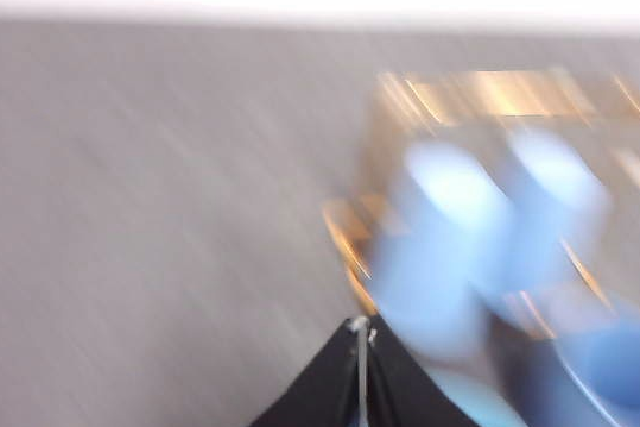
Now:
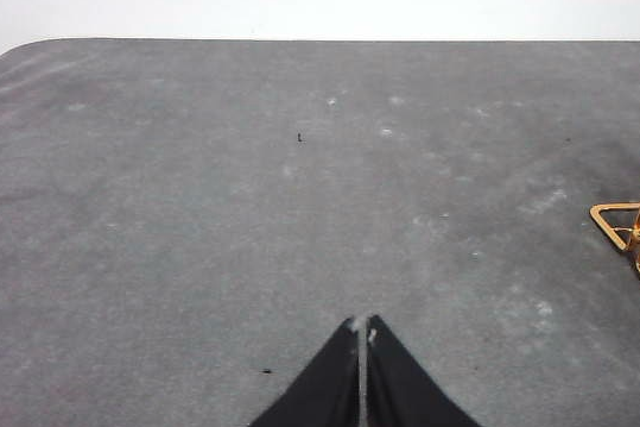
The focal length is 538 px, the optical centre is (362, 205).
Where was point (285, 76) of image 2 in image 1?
[72, 69]
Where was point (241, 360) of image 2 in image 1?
[48, 400]
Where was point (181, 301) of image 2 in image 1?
out of view
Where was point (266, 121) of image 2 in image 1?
[55, 135]
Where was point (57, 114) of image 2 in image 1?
out of view
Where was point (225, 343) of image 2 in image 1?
[32, 387]
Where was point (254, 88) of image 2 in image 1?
[40, 88]
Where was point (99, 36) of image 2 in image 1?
out of view
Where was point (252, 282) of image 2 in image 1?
[51, 326]
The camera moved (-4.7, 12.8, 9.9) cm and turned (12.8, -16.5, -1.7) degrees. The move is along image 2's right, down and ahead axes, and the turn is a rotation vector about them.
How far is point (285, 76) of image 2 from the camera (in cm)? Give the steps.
Same point in image 1: (72, 69)
Lens distortion: small
Without the rotation = (72, 69) rotated by (-12.8, 16.5, 1.7) degrees = (257, 195)
Parallax in y = 195 - 76 = 119 px
Pixels from centre = 195 - 205 = -10 px
Depth = (focal length * move down - pixels from centre * move ahead) / parallax = (538 * 12.8 - (-10) * 9.9) / 119 = (6886.4 - (-99)) / 119 = 6985.4 / 119 = 58.7 cm
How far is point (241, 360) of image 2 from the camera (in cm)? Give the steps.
Same point in image 1: (48, 400)
Lens distortion: small
Without the rotation = (48, 400) rotated by (-12.8, 16.5, 1.7) degrees = (203, 509)
Parallax in y = 509 - 360 = 149 px
Pixels from centre = 509 - 205 = 304 px
Depth = (focal length * move down - pixels from centre * move ahead) / parallax = (538 * 12.8 - 304 * 9.9) / 149 = (6886.4 - 3009.6) / 149 = 3876.8 / 149 = 26.0 cm
